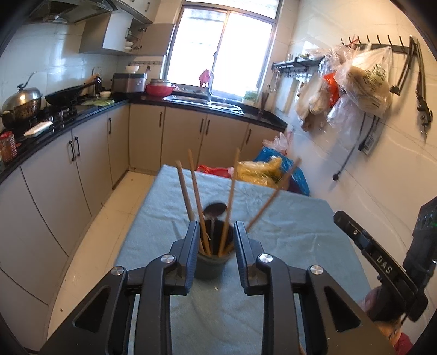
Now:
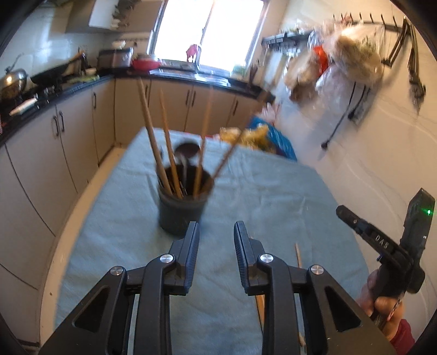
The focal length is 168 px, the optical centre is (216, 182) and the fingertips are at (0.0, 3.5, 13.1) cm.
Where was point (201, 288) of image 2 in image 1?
[226, 323]
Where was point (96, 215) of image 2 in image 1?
[126, 259]
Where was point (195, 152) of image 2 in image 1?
[223, 210]
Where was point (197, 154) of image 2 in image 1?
[225, 212]
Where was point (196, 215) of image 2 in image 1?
[222, 266]
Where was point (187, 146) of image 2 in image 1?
[216, 205]
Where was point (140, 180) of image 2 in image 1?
[165, 224]
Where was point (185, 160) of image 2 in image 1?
[213, 217]
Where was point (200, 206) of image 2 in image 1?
[225, 262]
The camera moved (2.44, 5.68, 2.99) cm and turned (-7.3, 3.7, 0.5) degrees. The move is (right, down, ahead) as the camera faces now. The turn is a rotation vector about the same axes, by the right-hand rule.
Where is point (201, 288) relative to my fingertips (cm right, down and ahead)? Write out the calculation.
Same point in image 1: (226, 323)
Lens distortion: too large to triangulate
Estimated depth ≈ 21.0 cm
Right of the camera ≈ -2.2 cm
Down from the camera ≈ 15.5 cm
Offset = (right, down, depth) - fingertips = (-2.2, 15.5, 21.0) - (0.0, 3.5, 13.1) = (-2.2, 12.0, 7.9) cm
Between the fingers? no
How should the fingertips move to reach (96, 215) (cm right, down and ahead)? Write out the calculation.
Same point in image 1: (126, 259)
Lens distortion: too large to triangulate
Estimated depth ≈ 23.8 cm
Right of the camera ≈ -21.4 cm
Down from the camera ≈ 5.8 cm
Offset = (right, down, depth) - fingertips = (-21.4, 5.8, 23.8) - (0.0, 3.5, 13.1) = (-21.4, 2.3, 10.7) cm
Between the fingers? no
